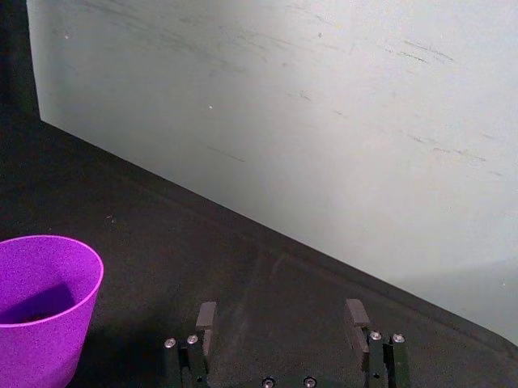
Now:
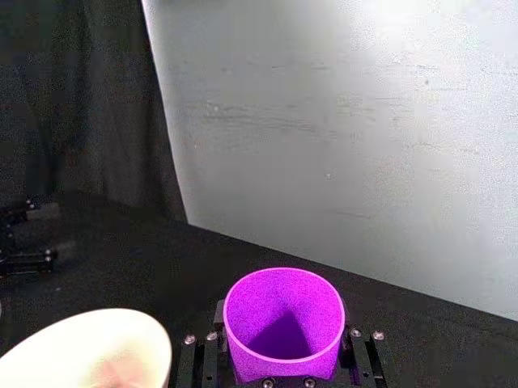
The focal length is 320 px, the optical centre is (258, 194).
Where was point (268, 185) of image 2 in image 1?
[145, 105]
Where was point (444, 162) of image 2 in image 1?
[317, 119]
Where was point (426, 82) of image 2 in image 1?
[319, 35]
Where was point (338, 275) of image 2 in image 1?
[184, 197]
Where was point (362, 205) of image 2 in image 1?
[236, 147]
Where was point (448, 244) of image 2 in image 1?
[303, 198]
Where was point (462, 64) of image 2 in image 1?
[353, 27]
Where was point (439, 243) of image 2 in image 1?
[296, 196]
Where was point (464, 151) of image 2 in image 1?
[335, 113]
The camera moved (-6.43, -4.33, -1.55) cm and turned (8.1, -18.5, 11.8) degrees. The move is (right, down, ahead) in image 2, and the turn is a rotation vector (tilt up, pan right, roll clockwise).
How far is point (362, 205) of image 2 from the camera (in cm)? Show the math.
Same point in image 1: (236, 147)
Lens distortion: small
Without the rotation = (236, 147) rotated by (-8.1, 18.5, -11.8) degrees = (336, 187)
Shift in x = 336 - 362 = -26 px
Pixels from centre = 336 - 258 = 78 px
Depth = (focal length * move right - pixels from centre * move ahead) / shift = (320 * (-6.43) - 78 * (-1.55)) / (-26) = (-2057.6 - (-120.9)) / (-26) = -1936.7 / (-26) = 74.5 cm
